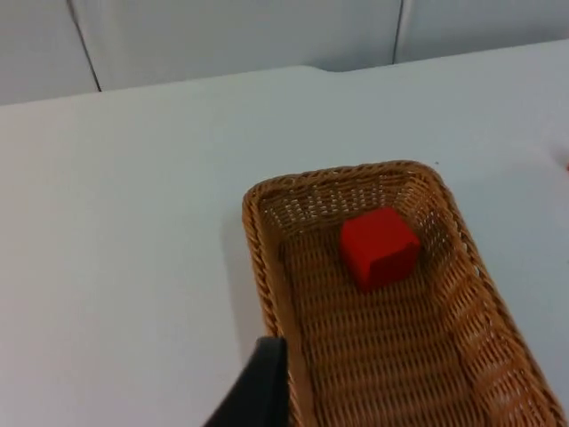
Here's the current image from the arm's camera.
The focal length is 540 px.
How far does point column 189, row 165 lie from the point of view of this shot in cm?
62 cm
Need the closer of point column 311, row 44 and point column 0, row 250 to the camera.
Point column 0, row 250
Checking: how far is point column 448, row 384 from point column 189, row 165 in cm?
36 cm
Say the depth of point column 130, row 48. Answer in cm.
66 cm
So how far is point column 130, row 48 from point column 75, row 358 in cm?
38 cm
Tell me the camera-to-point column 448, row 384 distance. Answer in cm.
44 cm
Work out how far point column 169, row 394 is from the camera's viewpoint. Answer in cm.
45 cm
